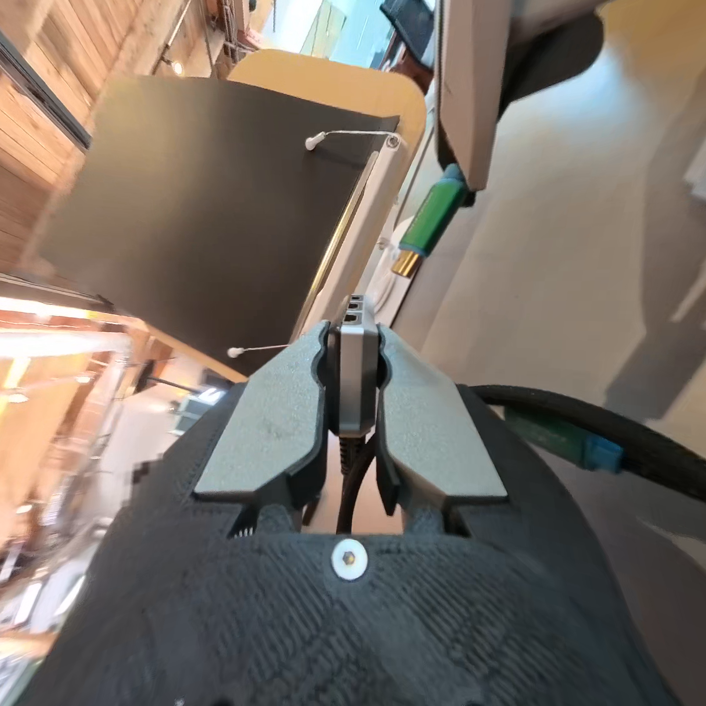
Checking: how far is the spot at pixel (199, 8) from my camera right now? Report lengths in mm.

about 4232mm

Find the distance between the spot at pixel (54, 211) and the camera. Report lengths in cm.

about 316cm

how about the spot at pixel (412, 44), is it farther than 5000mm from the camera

no

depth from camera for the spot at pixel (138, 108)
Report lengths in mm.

about 387mm

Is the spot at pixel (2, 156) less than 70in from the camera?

no

